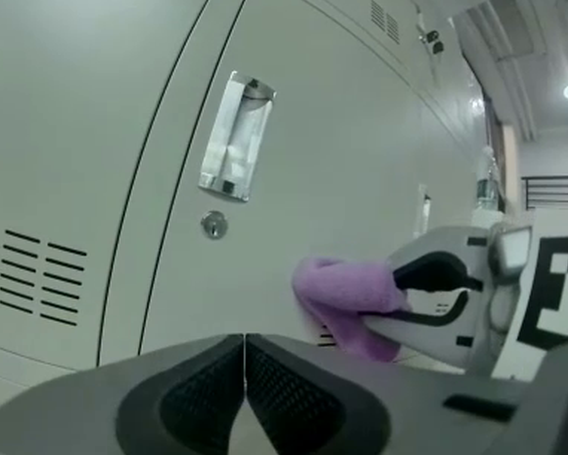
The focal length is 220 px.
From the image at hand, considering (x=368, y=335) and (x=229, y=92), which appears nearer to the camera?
(x=229, y=92)

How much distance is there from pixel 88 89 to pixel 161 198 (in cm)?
10.0

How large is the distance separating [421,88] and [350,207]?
11.13 inches

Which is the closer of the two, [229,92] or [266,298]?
[229,92]

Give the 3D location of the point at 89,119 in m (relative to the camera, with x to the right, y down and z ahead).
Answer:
(-0.132, -0.076, 0.110)

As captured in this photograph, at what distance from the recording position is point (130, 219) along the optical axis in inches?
5.19

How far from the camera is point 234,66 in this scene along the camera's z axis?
6.38 inches

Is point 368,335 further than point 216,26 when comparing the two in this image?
Yes

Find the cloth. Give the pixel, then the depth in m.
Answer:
(347, 296), 0.177 m

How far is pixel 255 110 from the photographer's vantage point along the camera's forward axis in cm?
17.5

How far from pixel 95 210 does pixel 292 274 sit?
0.169 m

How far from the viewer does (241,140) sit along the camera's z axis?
17.1 centimetres

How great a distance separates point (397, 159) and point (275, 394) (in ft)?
0.976

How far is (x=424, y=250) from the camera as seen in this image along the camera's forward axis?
176 mm

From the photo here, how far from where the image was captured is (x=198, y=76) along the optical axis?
148 mm

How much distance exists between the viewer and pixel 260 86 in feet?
0.578

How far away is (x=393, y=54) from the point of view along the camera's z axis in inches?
11.16

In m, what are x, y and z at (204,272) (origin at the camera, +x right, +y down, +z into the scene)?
(-0.061, 0.036, 0.163)
